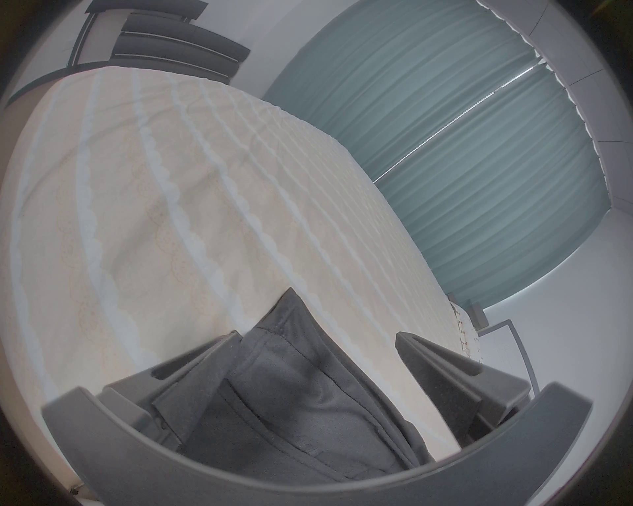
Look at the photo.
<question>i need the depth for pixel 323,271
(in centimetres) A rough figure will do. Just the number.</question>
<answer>23</answer>
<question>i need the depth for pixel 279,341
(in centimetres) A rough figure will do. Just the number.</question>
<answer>13</answer>
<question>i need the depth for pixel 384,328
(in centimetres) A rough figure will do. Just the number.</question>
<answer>27</answer>
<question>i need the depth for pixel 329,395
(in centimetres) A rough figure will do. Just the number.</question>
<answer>12</answer>
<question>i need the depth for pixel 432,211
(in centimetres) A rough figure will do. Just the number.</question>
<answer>128</answer>
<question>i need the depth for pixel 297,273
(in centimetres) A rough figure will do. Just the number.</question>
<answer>20</answer>
